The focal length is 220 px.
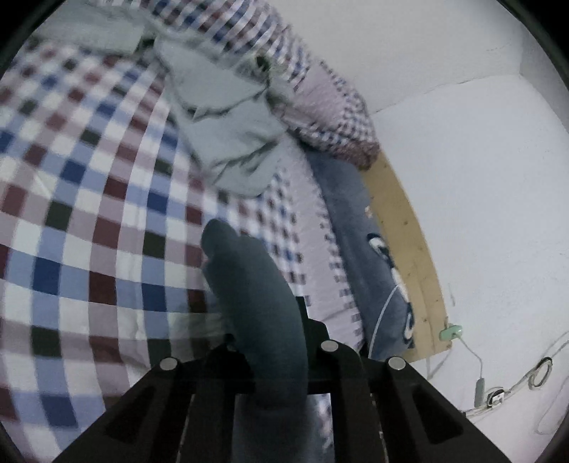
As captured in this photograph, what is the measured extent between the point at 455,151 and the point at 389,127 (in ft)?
1.52

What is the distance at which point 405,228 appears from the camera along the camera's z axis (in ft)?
3.20

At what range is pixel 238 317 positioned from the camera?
0.251 ft

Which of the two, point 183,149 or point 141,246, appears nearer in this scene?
point 141,246

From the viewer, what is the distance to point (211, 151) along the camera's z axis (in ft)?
0.89

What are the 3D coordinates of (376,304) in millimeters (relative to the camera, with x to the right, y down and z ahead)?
(324, 193, 673)

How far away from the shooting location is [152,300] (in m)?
0.16

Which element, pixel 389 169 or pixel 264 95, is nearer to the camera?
pixel 264 95

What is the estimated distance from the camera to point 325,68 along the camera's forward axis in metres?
0.69

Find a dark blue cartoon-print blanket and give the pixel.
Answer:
(370, 256)

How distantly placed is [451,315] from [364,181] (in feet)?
2.85

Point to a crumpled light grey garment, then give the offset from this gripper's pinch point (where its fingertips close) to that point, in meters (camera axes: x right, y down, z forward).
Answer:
(231, 139), offset (-0.077, -0.207, 0.185)

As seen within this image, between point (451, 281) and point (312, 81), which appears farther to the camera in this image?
point (451, 281)

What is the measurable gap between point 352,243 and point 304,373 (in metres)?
0.77

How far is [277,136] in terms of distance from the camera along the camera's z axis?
15.70 inches

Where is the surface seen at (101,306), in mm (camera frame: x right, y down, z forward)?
(-132, 44, 118)

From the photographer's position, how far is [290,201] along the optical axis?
0.53 m

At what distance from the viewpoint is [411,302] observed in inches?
34.86

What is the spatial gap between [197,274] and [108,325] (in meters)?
0.11
